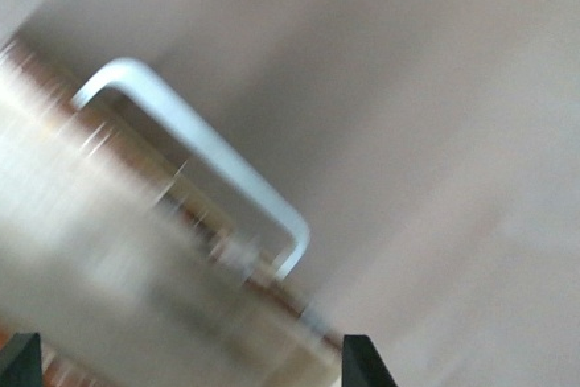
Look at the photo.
[request] In the image seen by the wrist camera, must the arm shift upward or downward to aim at the blurred tray near (x=62, y=227)?
[reply] up
[request] Project the fingertip-to-blurred tray near (x=62, y=227) vector onto the approach axis: how long is it, in centimetres?
[reply] 12 cm
